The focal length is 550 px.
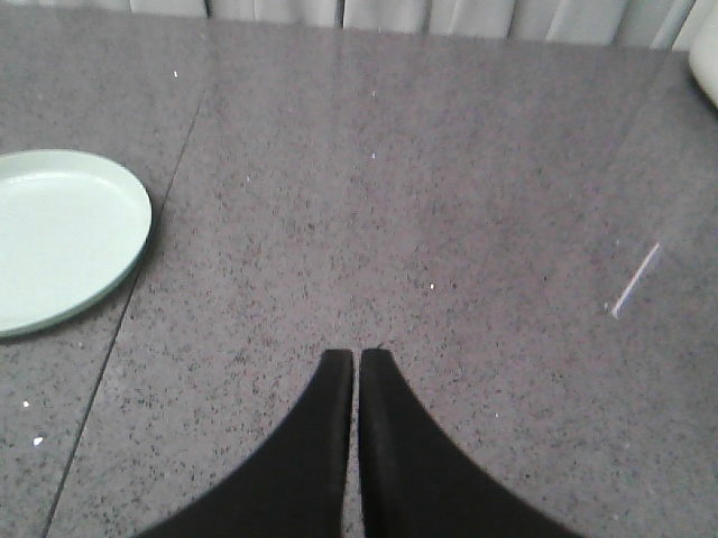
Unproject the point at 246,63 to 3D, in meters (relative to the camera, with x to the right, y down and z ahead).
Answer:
(-0.131, -0.215, 0.635)

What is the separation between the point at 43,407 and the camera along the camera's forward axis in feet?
1.10

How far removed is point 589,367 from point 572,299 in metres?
0.06

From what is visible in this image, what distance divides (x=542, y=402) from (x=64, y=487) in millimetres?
290

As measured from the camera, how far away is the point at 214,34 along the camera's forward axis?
0.69 m

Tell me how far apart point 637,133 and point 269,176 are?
391 mm

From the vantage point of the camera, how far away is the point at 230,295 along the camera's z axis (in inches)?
15.80

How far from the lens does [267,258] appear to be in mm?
428

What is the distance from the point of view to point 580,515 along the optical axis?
1.039 feet

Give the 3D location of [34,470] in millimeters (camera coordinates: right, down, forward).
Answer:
(-182, 123, 311)

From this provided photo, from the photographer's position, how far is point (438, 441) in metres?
0.08

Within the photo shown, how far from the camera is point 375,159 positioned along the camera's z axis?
0.53 metres

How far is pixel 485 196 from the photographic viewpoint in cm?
49.8

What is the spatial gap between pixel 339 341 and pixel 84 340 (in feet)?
0.55

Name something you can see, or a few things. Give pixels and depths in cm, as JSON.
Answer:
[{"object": "plate", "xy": [56, 238], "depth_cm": 42.3}]

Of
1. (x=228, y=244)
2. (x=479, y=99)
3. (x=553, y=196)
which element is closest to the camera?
(x=228, y=244)

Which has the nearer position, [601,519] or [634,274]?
[601,519]

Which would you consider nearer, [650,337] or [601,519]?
[601,519]
